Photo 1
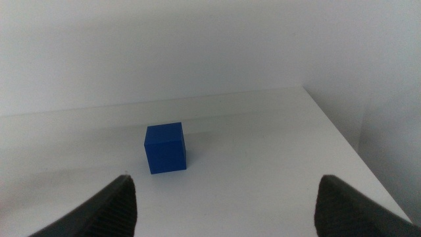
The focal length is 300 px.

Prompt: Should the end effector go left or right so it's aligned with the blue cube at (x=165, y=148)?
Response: Left.

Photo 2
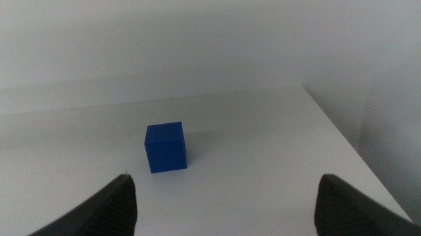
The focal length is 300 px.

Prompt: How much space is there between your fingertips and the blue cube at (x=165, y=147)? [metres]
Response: 0.28 m.

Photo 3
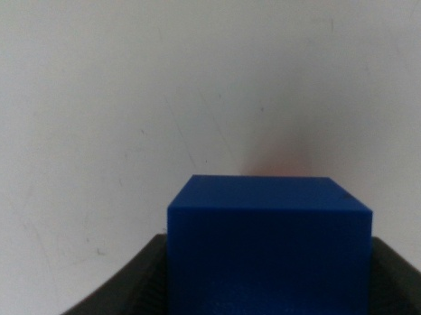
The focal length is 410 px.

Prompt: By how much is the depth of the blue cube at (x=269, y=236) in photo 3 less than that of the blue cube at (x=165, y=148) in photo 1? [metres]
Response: 0.28 m.

